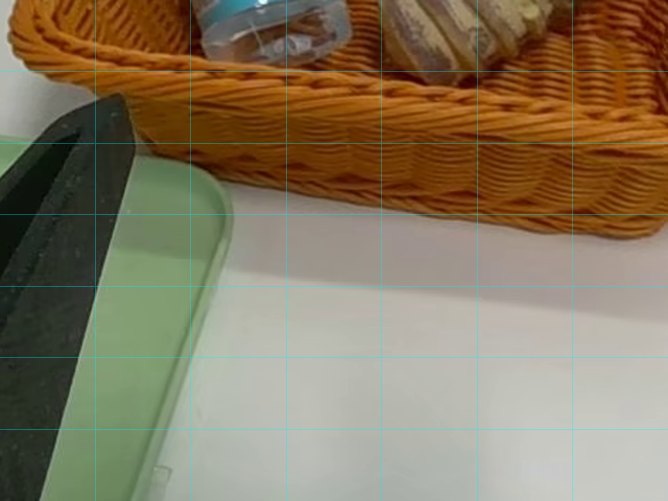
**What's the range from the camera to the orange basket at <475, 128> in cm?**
30.0

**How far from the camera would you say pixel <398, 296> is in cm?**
36.5

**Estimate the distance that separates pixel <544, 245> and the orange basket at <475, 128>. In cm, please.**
10.0

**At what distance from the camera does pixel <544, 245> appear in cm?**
38.2

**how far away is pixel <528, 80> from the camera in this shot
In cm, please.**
42.5

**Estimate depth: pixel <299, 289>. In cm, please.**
36.6

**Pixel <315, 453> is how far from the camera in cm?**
31.9

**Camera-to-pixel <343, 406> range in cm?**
33.1

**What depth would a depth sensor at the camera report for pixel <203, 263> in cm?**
36.8

